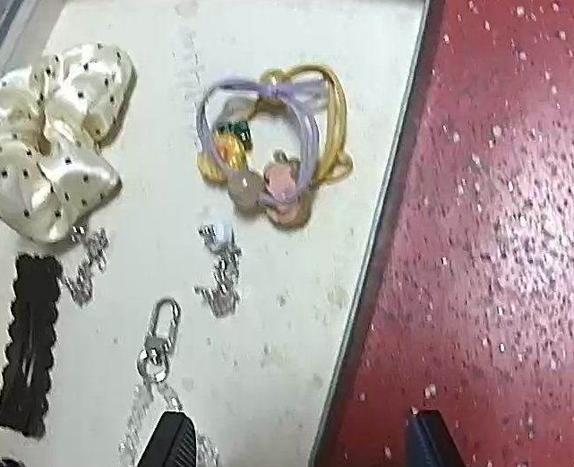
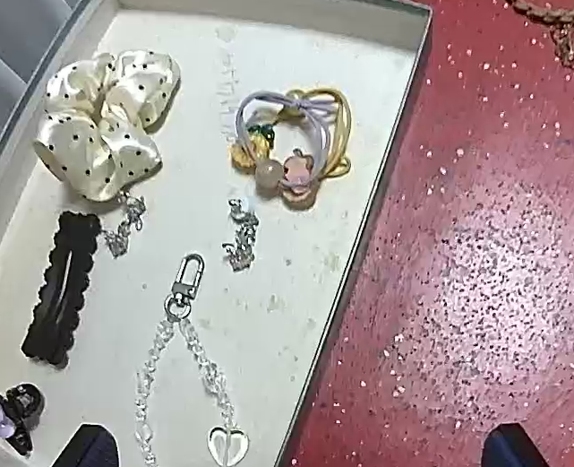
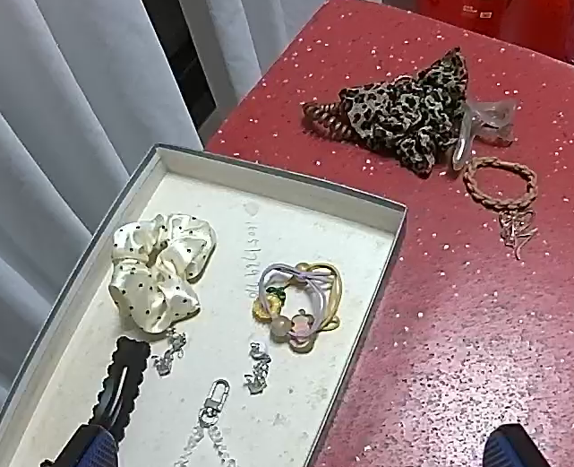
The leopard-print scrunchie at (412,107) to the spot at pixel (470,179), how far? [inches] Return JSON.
{"value_in": 2.9}

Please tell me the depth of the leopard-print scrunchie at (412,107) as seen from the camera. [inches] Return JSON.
{"value_in": 16.8}

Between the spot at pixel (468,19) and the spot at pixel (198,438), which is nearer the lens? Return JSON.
{"value": "spot at pixel (198,438)"}

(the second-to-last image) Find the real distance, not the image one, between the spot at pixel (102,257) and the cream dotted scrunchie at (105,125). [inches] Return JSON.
{"value_in": 2.7}

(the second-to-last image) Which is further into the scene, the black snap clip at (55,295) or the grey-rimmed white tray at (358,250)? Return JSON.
{"value": "black snap clip"}

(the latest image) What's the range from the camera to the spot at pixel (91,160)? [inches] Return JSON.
{"value_in": 22.8}

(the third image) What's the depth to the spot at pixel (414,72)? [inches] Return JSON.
{"value_in": 19.7}

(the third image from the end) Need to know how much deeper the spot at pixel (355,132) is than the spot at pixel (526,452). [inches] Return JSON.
{"value_in": 1.7}

